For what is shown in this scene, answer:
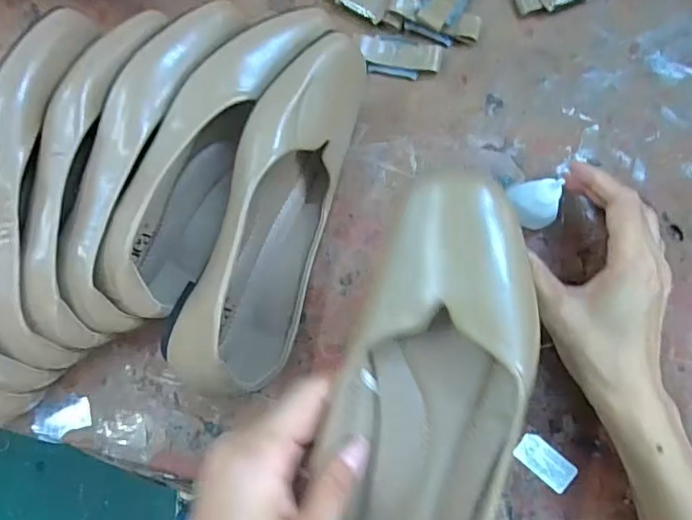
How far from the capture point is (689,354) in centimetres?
34.1

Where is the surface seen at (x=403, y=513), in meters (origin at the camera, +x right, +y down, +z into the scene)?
(0.028, 0.122, 0.246)

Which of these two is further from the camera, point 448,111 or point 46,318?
point 448,111

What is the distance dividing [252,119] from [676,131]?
0.976ft

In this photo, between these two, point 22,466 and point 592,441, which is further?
point 22,466

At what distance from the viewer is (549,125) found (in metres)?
0.372

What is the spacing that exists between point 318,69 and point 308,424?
201 mm

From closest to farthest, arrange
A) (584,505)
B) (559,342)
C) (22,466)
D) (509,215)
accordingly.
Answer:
1. (509,215)
2. (559,342)
3. (584,505)
4. (22,466)

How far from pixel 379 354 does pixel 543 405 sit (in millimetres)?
152

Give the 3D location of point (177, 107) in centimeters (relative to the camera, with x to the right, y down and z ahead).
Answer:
(-10.4, -9.4, 31.8)

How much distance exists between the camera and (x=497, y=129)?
37.3cm

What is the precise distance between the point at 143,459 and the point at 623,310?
0.325m

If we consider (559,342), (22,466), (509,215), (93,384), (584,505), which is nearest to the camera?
(509,215)

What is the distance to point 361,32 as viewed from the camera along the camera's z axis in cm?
38.5

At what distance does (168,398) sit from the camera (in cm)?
36.8

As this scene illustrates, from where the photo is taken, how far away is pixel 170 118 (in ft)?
1.042

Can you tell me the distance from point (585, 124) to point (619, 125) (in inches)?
0.96

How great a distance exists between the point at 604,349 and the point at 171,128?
28.6 cm

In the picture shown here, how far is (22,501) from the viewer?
3.559ft

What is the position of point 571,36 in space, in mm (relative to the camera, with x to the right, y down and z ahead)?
(166, -164, 378)

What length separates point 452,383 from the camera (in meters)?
0.249

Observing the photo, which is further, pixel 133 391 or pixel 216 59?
pixel 133 391

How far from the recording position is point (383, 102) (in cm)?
38.2
